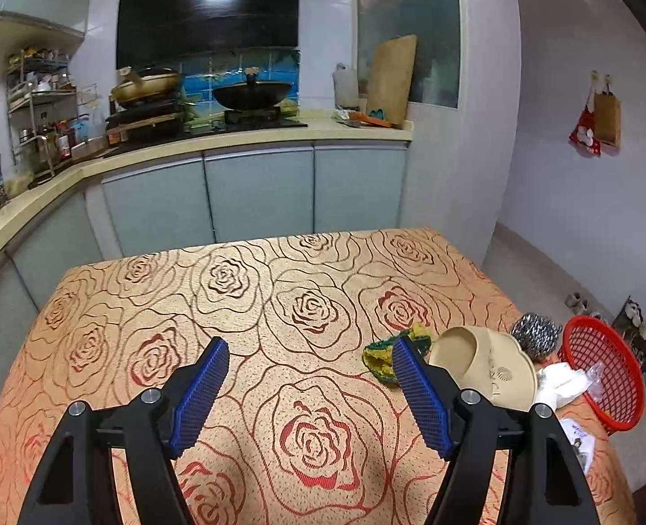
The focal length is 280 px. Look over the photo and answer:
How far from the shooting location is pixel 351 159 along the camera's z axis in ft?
3.088

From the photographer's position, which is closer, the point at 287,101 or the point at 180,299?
the point at 180,299

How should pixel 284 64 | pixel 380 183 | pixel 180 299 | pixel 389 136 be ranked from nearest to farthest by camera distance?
pixel 180 299
pixel 389 136
pixel 380 183
pixel 284 64

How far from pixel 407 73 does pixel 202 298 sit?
103.0 centimetres

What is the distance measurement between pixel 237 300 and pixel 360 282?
0.482ft

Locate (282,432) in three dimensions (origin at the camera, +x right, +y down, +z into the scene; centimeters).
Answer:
(-2.9, 12.5, 17.6)

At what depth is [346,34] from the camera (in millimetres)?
1102

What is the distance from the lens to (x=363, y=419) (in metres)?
0.188

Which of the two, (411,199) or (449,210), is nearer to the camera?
(449,210)

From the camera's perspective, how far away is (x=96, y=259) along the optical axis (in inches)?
28.89

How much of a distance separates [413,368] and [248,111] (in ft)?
3.777

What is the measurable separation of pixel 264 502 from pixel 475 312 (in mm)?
290

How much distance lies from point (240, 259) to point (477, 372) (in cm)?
30.9

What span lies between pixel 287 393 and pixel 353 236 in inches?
10.67

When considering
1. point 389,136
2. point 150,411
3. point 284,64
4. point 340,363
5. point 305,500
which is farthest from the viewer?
point 284,64

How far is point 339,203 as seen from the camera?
3.348 feet

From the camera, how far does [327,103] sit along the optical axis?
1303 millimetres

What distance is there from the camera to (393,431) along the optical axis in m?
0.178

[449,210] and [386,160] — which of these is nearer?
[449,210]

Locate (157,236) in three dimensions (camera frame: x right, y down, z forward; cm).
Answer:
(-57.0, -9.4, 83.2)

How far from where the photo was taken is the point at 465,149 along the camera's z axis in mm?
750

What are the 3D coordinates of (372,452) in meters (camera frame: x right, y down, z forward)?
(0.038, 0.136, 0.164)

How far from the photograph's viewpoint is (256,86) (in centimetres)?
79.8
